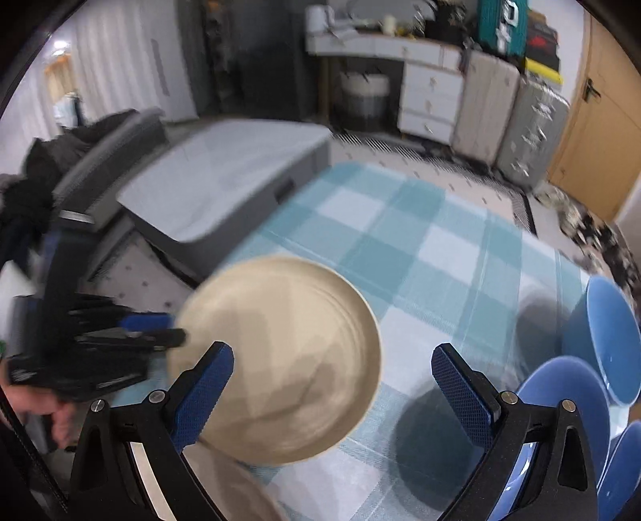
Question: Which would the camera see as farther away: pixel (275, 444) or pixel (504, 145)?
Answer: Pixel (504, 145)

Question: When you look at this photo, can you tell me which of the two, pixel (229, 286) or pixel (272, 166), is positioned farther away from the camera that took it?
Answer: Pixel (272, 166)

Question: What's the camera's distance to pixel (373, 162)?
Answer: 47.5 inches

